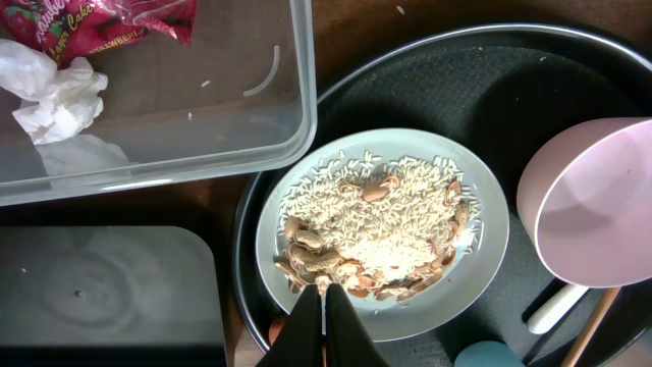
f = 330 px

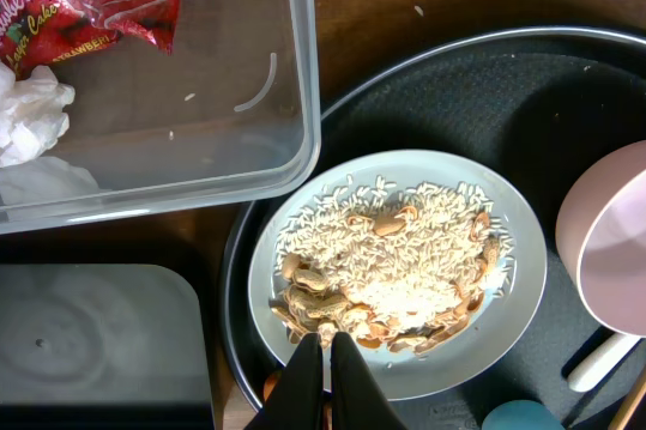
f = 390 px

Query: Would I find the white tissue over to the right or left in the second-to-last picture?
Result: left
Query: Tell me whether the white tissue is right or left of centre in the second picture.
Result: left
